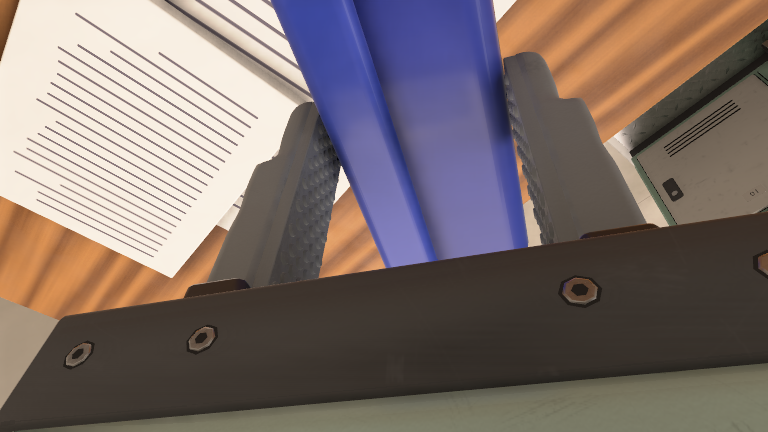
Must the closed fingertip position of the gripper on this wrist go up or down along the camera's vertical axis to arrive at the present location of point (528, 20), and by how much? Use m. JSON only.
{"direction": "up", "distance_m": 0.127}

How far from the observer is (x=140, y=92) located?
0.437 meters

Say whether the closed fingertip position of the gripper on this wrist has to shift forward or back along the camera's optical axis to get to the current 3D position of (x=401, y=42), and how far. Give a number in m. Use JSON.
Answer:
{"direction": "back", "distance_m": 0.027}

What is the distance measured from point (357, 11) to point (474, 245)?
3.36 inches

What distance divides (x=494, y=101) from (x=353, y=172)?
0.141 ft

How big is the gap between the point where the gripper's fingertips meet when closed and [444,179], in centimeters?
2.3

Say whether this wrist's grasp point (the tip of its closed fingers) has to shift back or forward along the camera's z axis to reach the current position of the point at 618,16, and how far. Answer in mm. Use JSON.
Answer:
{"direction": "forward", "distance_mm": 248}

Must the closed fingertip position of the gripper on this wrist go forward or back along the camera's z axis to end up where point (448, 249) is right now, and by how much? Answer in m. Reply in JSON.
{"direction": "forward", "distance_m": 0.020}

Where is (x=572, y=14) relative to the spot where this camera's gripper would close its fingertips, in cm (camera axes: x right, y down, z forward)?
(14.2, -13.0, 24.8)

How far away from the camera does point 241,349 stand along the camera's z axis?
0.216 ft

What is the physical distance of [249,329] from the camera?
0.068 meters

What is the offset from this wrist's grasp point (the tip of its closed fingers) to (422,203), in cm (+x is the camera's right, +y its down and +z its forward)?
(0.2, 2.9, 0.7)

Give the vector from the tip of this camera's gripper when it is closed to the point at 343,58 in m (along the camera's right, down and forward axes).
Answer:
(-0.020, -0.005, -0.032)

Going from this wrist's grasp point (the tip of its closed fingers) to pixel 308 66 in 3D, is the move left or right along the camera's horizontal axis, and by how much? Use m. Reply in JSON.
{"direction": "left", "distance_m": 0.028}

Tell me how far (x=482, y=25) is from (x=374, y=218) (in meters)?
0.062

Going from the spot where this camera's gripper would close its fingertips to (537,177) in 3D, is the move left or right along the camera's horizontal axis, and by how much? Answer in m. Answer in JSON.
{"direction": "right", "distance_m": 0.021}

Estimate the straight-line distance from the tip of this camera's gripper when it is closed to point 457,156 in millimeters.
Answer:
20

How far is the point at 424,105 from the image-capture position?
0.133 meters

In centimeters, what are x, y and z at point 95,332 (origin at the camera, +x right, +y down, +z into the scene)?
(-4.5, 1.8, 7.6)

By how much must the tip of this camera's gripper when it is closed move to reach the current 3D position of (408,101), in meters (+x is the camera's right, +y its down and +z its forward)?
(-0.003, 0.002, -0.016)
